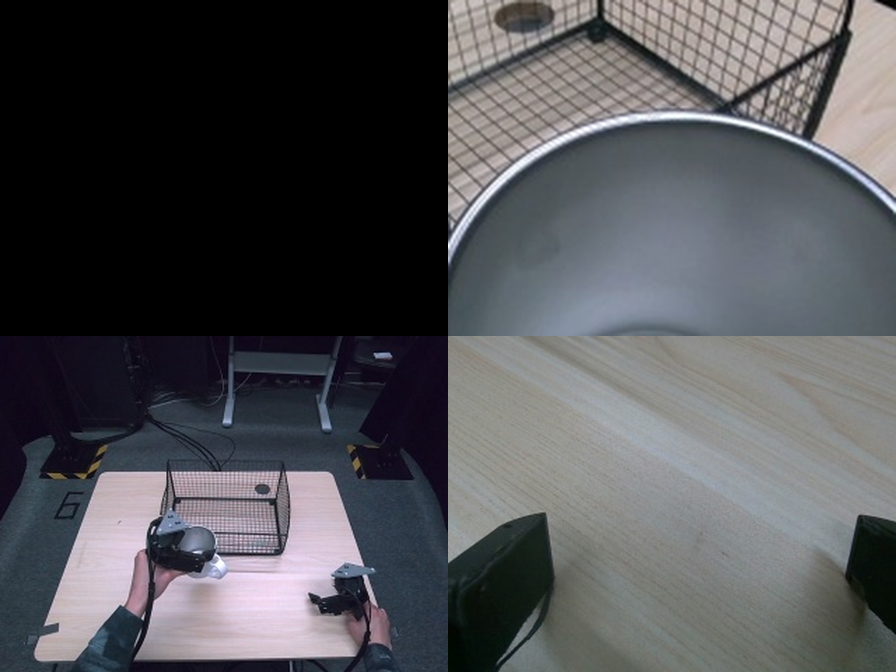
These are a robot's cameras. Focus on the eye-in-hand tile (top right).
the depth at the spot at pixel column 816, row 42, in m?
0.473 m
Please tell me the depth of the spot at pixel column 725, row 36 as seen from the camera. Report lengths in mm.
461 mm
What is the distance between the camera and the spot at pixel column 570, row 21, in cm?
45.9 cm
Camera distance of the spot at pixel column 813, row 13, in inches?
19.7 in
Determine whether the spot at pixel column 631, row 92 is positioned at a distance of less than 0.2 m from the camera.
no
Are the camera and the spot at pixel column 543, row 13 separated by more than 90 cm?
no
